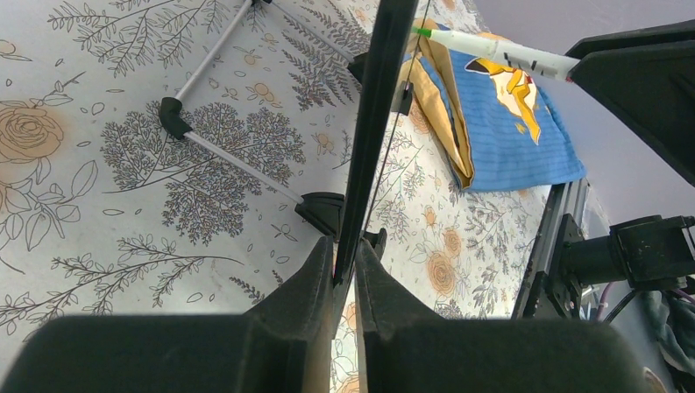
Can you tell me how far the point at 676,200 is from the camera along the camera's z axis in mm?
713

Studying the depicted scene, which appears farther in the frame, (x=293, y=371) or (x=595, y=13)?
(x=595, y=13)

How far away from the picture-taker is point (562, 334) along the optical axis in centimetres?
3.3

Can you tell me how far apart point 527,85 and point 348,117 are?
0.481 m

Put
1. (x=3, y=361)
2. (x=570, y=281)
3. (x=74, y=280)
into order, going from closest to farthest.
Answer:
(x=3, y=361) < (x=74, y=280) < (x=570, y=281)

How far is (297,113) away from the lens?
0.957 ft

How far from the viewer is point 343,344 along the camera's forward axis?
0.250m

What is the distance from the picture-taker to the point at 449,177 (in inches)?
16.18

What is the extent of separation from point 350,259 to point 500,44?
0.396 ft

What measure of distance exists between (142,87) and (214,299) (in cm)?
12.8

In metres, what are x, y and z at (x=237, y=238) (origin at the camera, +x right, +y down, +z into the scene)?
(-0.066, 0.025, 0.226)

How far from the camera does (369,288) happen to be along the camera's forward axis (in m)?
0.093

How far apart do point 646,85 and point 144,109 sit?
246mm

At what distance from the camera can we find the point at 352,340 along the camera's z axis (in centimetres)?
25.6

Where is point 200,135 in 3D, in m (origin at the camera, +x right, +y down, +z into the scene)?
(-0.091, -0.038, 0.232)

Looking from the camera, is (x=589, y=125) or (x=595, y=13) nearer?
(x=595, y=13)

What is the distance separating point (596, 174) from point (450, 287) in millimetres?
603

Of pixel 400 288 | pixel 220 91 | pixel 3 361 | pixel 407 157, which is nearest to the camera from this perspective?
pixel 400 288

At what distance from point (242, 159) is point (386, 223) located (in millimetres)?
133

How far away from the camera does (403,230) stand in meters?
0.331

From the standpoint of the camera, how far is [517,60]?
0.543 feet

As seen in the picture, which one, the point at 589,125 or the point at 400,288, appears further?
the point at 589,125

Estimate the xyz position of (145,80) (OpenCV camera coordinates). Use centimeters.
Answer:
(-11.8, -6.7, 21.9)
